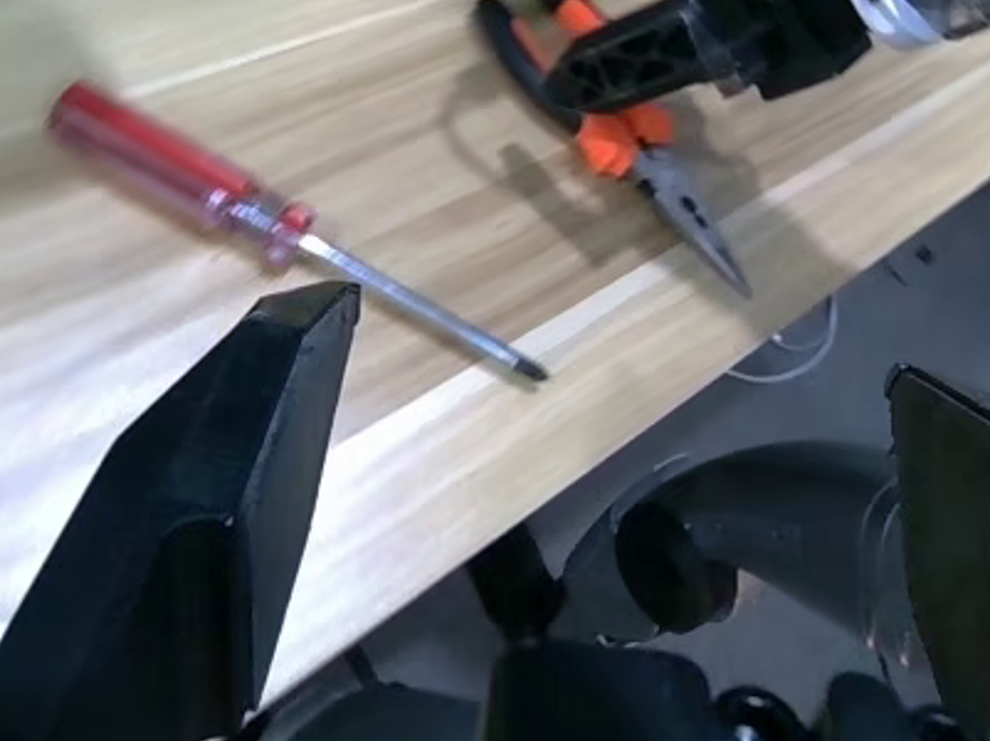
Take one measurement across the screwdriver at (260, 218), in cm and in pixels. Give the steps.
Actual size ~ 18.0 cm
Endpoints: (55, 105), (547, 378)
Size in pixels = sqrt((547 - 55)**2 + (378 - 105)**2) = 563 px
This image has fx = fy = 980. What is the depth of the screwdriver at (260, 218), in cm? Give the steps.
Distance = focal length * actual size / size in pixels = 980 * 18.0 / 563 = 31.3 cm
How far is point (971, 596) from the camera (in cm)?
10.1
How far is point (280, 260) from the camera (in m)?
0.317
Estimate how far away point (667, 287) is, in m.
0.370
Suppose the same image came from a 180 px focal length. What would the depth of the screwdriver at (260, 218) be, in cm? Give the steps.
Distance = focal length * actual size / size in pixels = 180 * 18.0 / 563 = 5.8 cm
